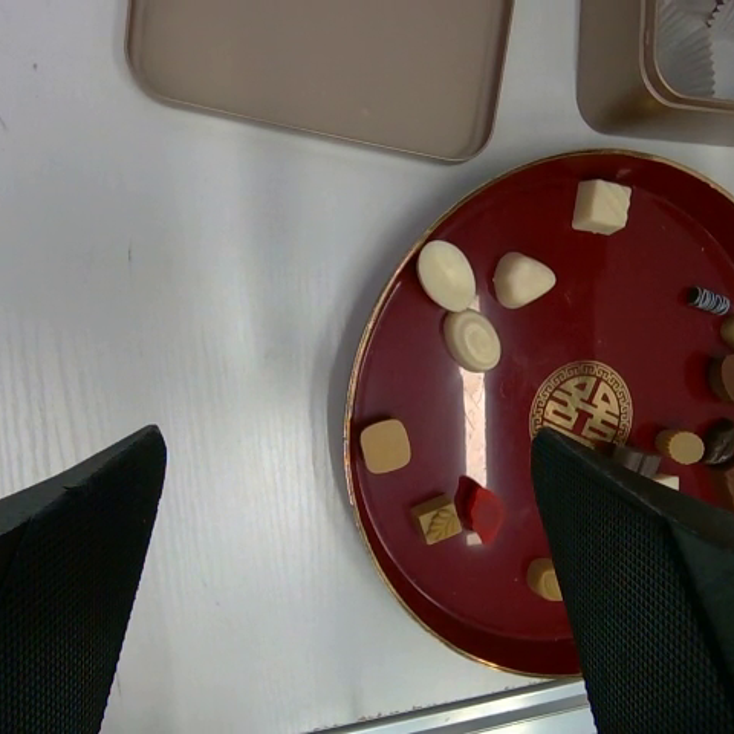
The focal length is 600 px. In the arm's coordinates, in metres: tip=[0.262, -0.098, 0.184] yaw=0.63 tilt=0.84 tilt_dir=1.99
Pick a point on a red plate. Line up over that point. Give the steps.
Red plate: at (615, 340)
Spot straight below the gripper: (275, 384)
Offset right in the picture ≈ 0.202 m
Offset up in the picture ≈ 0.024 m
Picture right, in the arm's axes = (cos(yaw), sin(yaw)) = (cos(0.63), sin(0.63)) = (0.808, 0.589)
Picture up, in the arm's axes = (-sin(yaw), cos(yaw)) = (-0.589, 0.808)
Move = offset right × picture right + offset up × picture up = 0.202 × (0.808, 0.589) + 0.024 × (-0.589, 0.808) = (0.149, 0.138) m
New position = tip + move = (0.262, -0.098) + (0.149, 0.138) = (0.411, 0.040) m
Distance to move = √(0.149² + 0.138²) = 0.203 m
Lined up to begin with (within 0.02 m)? 0.203 ≥ 0.02, so no
